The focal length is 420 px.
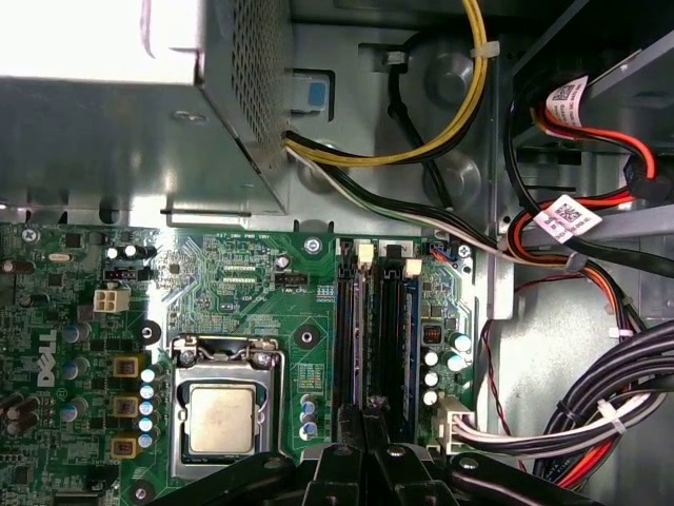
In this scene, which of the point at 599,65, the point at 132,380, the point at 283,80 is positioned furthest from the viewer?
the point at 132,380

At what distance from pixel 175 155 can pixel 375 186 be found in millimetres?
128

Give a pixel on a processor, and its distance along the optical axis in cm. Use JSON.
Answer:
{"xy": [222, 419], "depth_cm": 19.3}

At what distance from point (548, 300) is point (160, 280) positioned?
19.9 centimetres

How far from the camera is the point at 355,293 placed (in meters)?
0.198

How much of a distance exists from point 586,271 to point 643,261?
41mm

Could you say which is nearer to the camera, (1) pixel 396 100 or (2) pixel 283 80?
(2) pixel 283 80

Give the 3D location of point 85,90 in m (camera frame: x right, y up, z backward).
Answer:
(-0.037, 0.025, -0.061)

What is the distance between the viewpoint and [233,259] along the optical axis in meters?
0.201

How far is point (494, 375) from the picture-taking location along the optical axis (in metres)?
0.217

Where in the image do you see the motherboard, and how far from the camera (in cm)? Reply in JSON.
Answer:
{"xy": [243, 274], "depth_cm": 20.1}

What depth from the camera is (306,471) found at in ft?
0.308

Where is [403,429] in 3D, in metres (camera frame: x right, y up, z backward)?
(0.031, -0.077, -0.187)

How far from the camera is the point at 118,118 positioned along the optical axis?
0.073 m

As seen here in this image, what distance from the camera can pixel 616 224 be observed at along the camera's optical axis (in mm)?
123

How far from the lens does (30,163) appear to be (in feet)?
0.369

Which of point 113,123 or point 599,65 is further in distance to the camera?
point 599,65

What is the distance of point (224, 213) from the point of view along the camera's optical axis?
8.01 inches

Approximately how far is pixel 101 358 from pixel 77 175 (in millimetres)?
106
